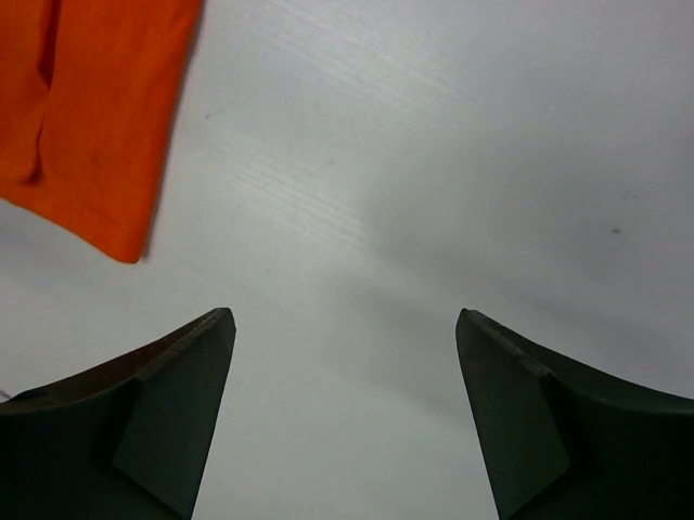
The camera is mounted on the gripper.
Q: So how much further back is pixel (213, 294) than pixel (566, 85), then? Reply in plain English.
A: Subtracting the depth of pixel (566, 85) from that of pixel (213, 294) gives 79 millimeters.
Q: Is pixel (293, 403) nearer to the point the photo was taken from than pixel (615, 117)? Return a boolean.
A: false
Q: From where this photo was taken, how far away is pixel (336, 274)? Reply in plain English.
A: In this image, the depth of pixel (336, 274) is roughly 241 millimeters.
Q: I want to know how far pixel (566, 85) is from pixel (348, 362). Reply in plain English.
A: Straight-line distance, pixel (566, 85) to pixel (348, 362): 181 millimeters.
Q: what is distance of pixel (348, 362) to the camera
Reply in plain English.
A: From where the picture was taken, pixel (348, 362) is about 254 millimeters away.
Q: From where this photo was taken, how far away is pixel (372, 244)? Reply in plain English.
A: The camera sees pixel (372, 244) at a depth of 231 millimeters.
